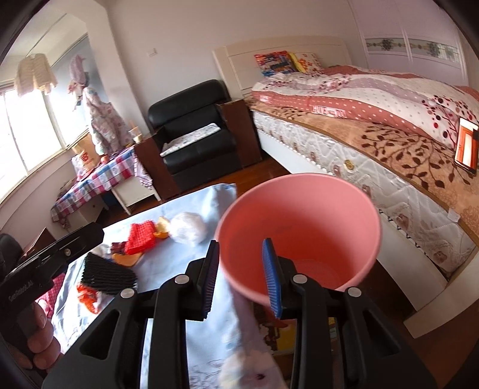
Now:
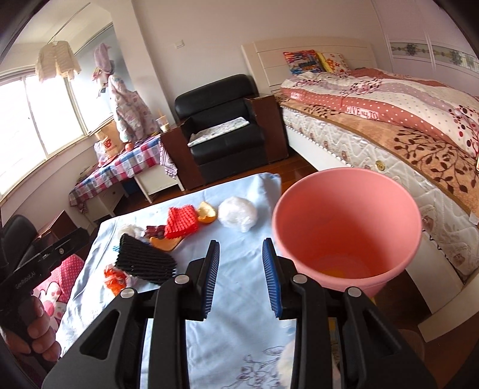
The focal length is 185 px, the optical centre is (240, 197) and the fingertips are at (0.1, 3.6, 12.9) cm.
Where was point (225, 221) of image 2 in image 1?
[175, 237]
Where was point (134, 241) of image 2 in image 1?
[97, 259]
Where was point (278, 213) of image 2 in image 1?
[224, 227]
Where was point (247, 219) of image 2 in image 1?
[193, 235]
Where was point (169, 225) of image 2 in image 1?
[129, 241]
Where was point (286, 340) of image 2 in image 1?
[225, 355]
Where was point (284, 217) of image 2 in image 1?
[230, 231]
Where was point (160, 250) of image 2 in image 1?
[122, 266]
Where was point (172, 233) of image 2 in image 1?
[132, 249]
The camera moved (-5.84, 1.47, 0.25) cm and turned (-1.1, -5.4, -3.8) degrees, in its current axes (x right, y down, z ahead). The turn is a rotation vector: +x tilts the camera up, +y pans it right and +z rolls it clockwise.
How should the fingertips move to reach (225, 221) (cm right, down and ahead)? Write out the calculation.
In image 1: (175, 237)
Lens distortion: too large to triangulate
Depth ≈ 29.6 cm
Right of the camera = (x - centre x) * depth / focal length = (225 - 240) * 29.6 / 185 = -2.4 cm
Down from the camera = (y - centre y) * depth / focal length = (221 - 197) * 29.6 / 185 = 3.8 cm
From the fingertips = (right, down, depth) - fingertips = (-2.4, 3.8, 29.6) - (0.1, 3.6, 12.9) = (-2.5, 0.2, 16.7) cm
Would closing now pinch that exact spot? no
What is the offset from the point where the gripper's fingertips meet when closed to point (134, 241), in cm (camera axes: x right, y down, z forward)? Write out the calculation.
In image 1: (97, 259)
Lens distortion: too large to triangulate
Depth ≈ 25.4 cm
Right of the camera ≈ -16.9 cm
Down from the camera ≈ 7.0 cm
From the fingertips = (right, down, depth) - fingertips = (-16.9, 7.0, 25.4) - (0.1, 3.6, 12.9) = (-17.0, 3.4, 12.5) cm
Would closing now pinch that exact spot? no
